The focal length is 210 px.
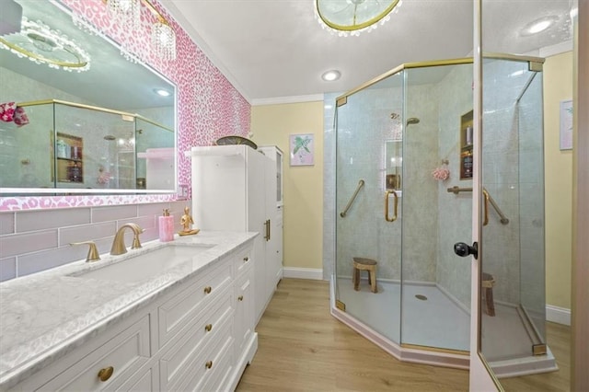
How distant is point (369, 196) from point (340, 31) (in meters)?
1.77

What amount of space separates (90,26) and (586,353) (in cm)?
217

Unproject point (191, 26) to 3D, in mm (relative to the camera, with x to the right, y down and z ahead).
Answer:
(-850, -1406, 1710)

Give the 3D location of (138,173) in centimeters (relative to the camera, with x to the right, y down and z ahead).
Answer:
(-98, -14, 129)

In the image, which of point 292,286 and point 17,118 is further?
point 292,286

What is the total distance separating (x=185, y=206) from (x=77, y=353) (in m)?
1.30

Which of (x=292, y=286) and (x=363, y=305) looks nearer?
(x=363, y=305)

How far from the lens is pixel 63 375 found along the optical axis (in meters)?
0.44

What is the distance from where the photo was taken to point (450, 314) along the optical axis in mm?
1977

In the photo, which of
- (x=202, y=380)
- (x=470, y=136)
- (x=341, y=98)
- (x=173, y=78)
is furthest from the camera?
(x=341, y=98)

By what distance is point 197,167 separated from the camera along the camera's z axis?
1745 mm

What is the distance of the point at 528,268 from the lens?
0.78m

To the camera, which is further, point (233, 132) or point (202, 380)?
point (233, 132)

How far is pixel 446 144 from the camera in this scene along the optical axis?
2.32m

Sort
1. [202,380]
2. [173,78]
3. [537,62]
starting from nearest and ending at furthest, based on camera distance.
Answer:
[537,62] → [202,380] → [173,78]

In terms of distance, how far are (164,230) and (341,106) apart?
2235 mm

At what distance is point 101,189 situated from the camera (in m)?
1.07

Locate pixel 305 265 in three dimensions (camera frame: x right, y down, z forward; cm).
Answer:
(15, 100, 298)

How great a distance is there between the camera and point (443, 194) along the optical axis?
7.88 ft

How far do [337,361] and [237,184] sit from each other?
5.00 ft

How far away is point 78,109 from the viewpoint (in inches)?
39.0

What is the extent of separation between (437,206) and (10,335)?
10.2ft

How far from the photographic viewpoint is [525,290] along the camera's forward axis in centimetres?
80
